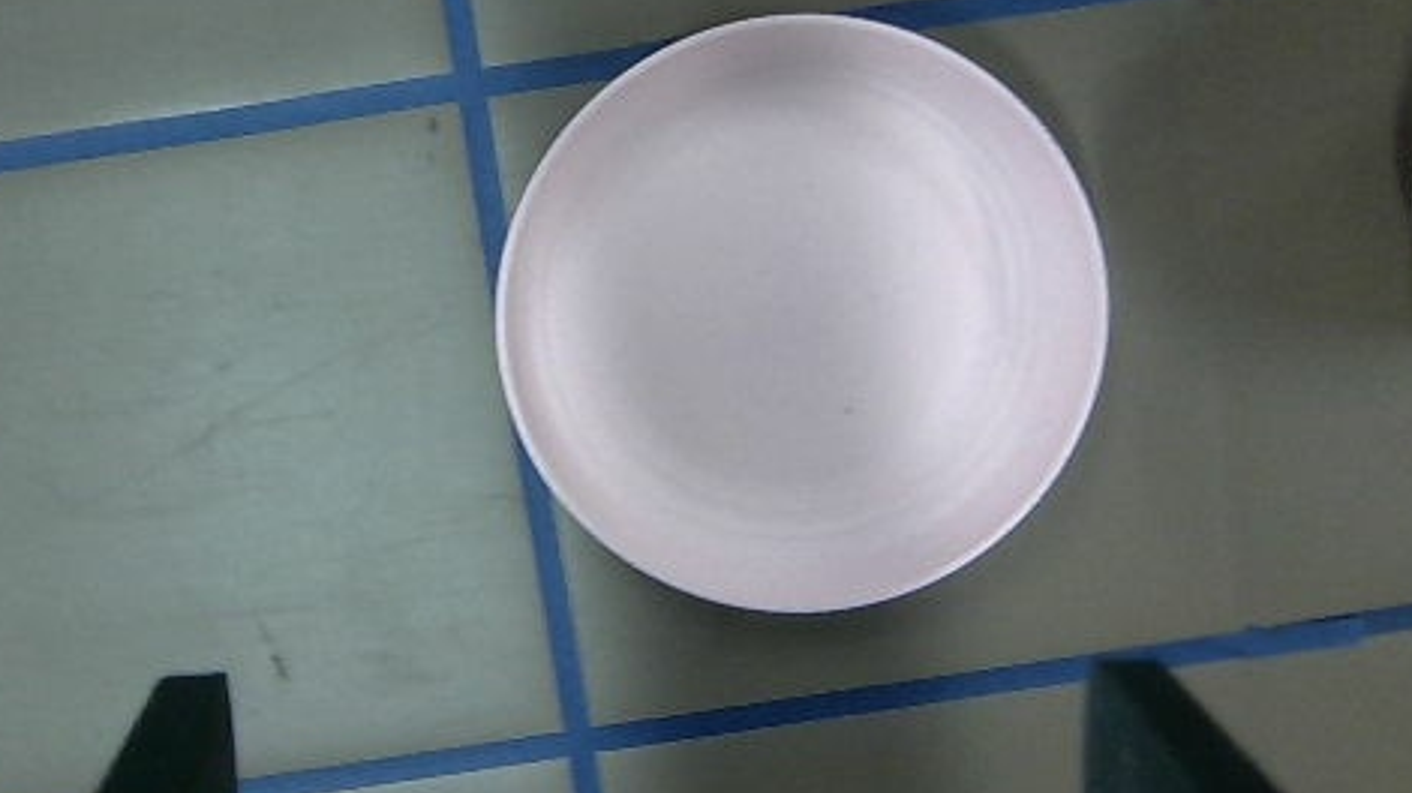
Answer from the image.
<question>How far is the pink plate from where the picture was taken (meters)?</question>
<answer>0.480m</answer>
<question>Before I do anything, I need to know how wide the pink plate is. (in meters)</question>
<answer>0.200m</answer>
